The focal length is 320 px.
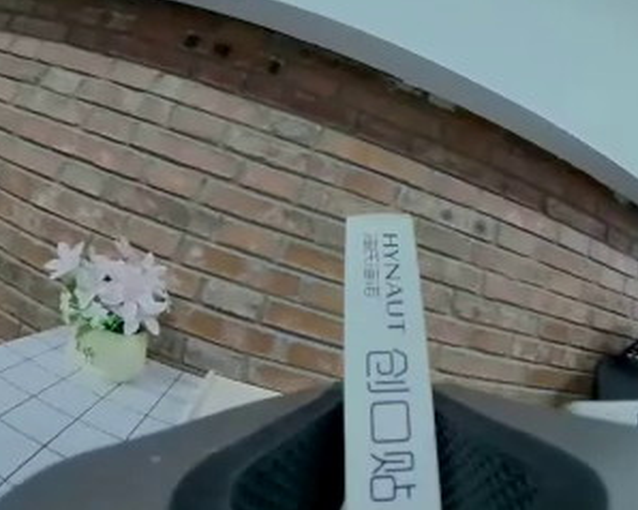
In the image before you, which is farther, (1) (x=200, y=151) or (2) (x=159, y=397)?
(1) (x=200, y=151)

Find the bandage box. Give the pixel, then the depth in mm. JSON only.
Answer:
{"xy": [382, 386], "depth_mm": 85}

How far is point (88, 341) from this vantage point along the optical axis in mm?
451

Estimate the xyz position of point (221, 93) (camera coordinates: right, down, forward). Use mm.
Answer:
(-208, -327, 615)

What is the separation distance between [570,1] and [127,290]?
113.8 centimetres

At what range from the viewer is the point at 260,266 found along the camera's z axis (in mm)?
618

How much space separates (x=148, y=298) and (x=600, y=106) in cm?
98.6

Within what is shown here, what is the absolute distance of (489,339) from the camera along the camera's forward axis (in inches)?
25.50

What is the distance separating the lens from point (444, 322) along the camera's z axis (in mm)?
641

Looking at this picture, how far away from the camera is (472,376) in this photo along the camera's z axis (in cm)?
64.4

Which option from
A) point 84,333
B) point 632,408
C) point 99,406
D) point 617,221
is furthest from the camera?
point 617,221

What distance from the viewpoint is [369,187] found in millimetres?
633

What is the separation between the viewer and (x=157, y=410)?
447 mm

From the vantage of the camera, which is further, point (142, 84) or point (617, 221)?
point (617, 221)

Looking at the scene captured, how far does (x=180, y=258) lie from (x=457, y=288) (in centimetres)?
55.9

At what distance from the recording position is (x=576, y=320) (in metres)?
0.666

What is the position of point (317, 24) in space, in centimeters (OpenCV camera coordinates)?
(-1.4, -42.3, 51.4)

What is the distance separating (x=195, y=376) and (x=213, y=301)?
14.9cm
